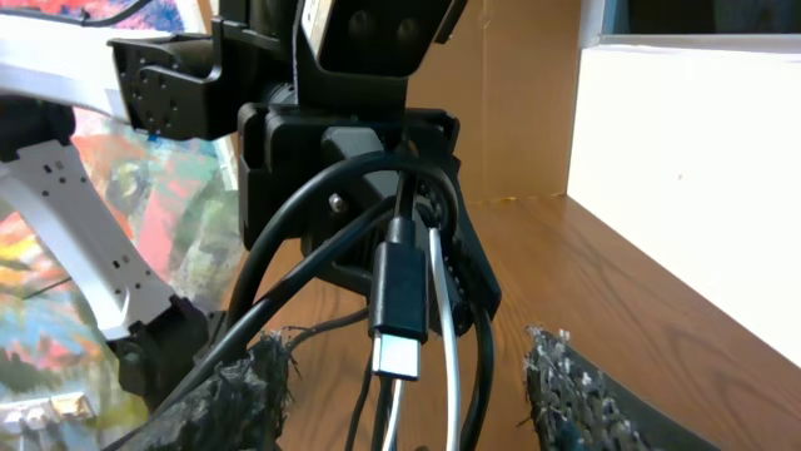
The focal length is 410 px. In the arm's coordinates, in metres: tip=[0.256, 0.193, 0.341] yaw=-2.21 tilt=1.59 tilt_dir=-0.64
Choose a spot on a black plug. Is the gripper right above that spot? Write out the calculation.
Black plug: at (398, 295)
Where the gripper would land: (396, 374)
Offset right in the image ≈ 0.002 m
Offset up in the image ≈ 0.018 m
Image right, in the arm's axes = (cos(yaw), sin(yaw)) = (cos(-2.21), sin(-2.21)) = (-0.597, -0.803)
Image up, in the arm's axes = (-sin(yaw), cos(yaw)) = (0.803, -0.597)
Move = offset right × image right + offset up × image up = 0.002 × (-0.597, -0.803) + 0.018 × (0.803, -0.597) = (0.013, -0.012) m
New position = tip + move = (0.256, 0.193) + (0.013, -0.012) = (0.269, 0.181) m
Distance to move = √(0.013² + (-0.012)²) = 0.018 m
Lined up (within 0.02 m)? 0.018 < 0.02, so yes
